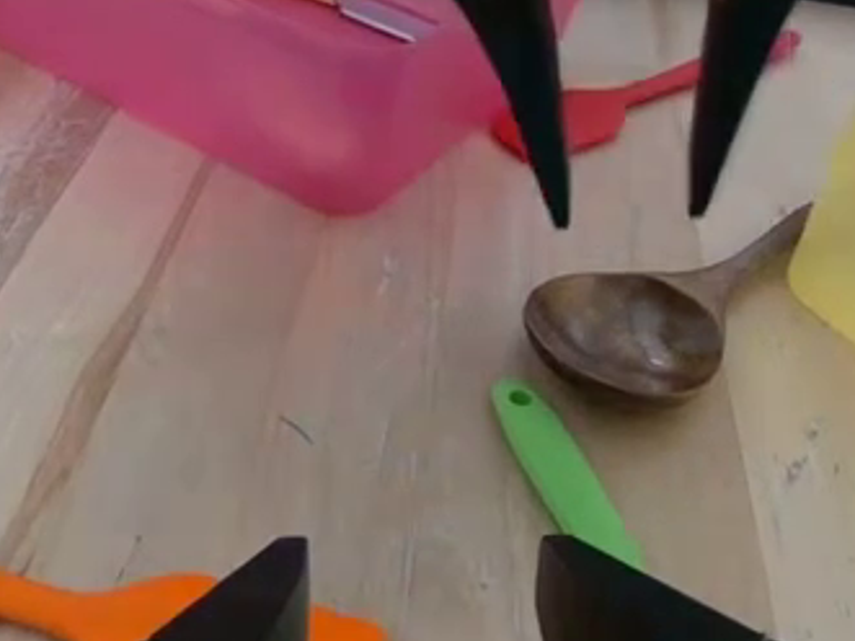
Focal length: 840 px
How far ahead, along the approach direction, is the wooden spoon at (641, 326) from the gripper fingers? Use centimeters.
15.9

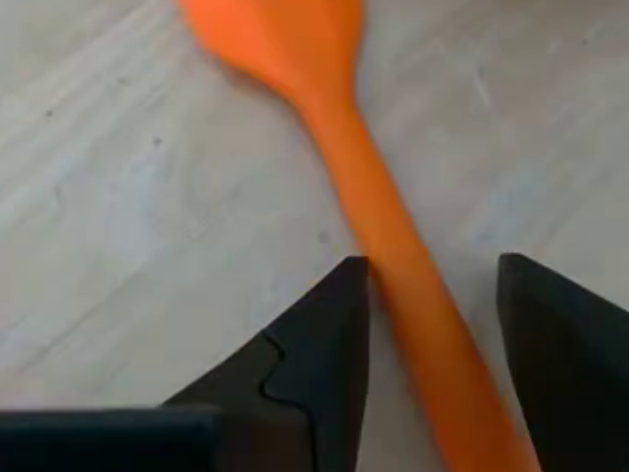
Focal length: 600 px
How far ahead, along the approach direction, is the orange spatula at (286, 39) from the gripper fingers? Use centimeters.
2.5

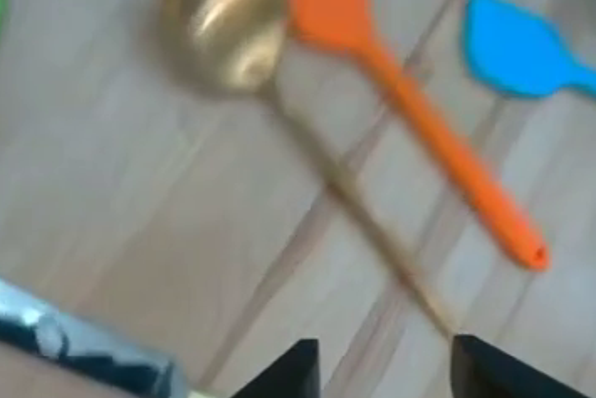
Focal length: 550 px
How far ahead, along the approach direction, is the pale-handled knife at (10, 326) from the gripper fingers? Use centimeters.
5.4

